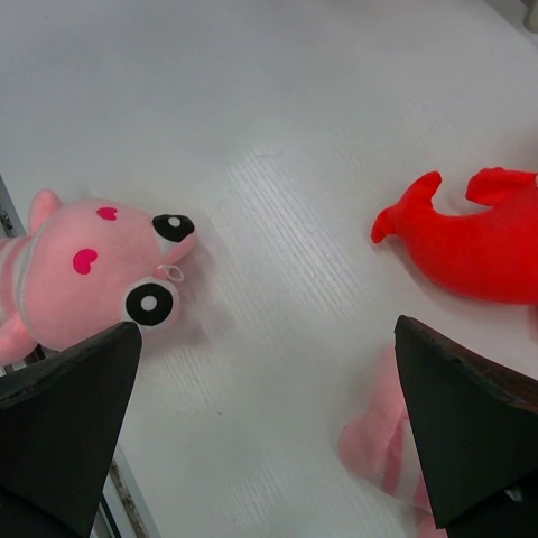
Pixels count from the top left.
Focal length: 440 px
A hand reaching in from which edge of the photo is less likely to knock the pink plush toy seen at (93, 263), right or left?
right
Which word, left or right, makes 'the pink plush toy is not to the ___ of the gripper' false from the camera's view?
left
